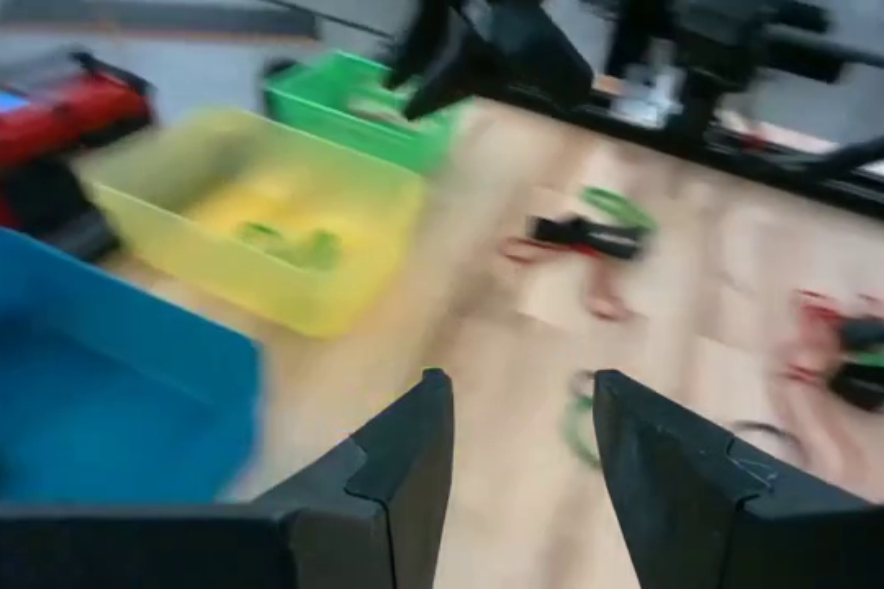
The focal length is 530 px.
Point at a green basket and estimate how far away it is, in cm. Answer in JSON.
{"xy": [318, 112], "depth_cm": 44.8}
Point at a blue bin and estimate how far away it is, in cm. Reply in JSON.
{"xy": [103, 383], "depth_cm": 29.5}
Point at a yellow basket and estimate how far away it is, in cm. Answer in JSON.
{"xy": [270, 215], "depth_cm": 42.0}
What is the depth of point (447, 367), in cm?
34.2
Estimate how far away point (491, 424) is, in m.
0.317
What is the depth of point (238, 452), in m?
0.257
